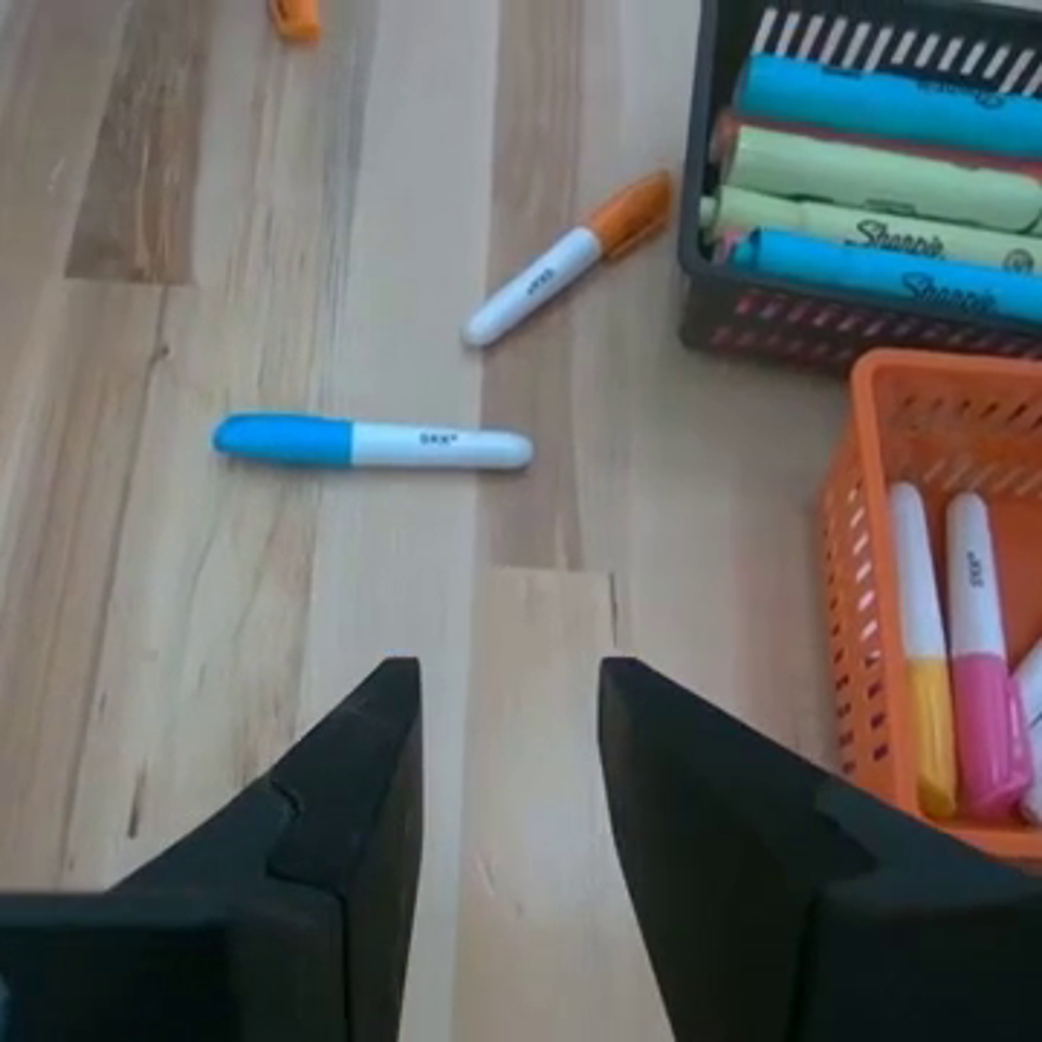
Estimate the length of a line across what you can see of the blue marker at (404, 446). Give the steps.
Actual size ≈ 8.8 cm
Endpoints: (215, 435), (530, 454)
Size in the image = sqrt((530 - 215)^2 + (454 - 435)^2) = 316 px
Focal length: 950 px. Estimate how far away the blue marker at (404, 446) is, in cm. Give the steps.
Distance from the camera = focal length * actual size / size in the image = 950 * 8.8 / 316 = 26.5 cm
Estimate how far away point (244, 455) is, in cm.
26.3
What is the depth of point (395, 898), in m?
0.078
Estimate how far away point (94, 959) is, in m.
0.036
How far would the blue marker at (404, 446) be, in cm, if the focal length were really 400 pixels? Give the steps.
Distance from the camera = focal length * actual size / size in the image = 400 * 8.8 / 316 = 11.1 cm
